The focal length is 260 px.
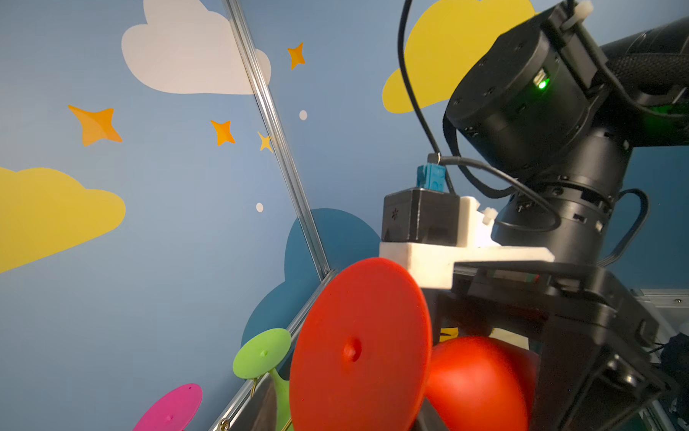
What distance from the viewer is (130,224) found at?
440 mm

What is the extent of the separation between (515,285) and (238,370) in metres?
0.29

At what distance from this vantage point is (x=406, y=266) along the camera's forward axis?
124mm

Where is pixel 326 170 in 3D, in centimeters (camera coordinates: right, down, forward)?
(-5.7, -12.2, 80.7)

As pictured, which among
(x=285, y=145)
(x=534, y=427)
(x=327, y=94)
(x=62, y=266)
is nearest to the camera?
(x=534, y=427)

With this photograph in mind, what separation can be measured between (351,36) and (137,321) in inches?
28.30

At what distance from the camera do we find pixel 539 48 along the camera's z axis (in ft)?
0.53

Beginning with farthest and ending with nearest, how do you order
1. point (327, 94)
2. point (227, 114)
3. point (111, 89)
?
point (327, 94), point (227, 114), point (111, 89)

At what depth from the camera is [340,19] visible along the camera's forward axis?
0.65 meters

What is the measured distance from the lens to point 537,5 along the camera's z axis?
0.53 m

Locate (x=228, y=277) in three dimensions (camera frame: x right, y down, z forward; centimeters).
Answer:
(-27.9, 14.1, 59.8)

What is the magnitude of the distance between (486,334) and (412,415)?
0.434ft

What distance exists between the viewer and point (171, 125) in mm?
533

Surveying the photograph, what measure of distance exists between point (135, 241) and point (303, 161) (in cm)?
49.3

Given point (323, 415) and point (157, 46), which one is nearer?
point (323, 415)

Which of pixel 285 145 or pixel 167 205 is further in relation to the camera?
pixel 285 145

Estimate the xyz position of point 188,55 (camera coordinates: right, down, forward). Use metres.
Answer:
(-0.348, -0.328, 0.594)

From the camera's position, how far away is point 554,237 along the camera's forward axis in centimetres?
16.3

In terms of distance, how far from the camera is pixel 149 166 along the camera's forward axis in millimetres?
482

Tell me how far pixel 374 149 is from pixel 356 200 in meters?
0.15

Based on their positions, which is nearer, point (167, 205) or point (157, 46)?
point (167, 205)

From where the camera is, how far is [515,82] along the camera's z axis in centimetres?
16.2

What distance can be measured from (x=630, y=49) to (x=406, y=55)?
1.728ft
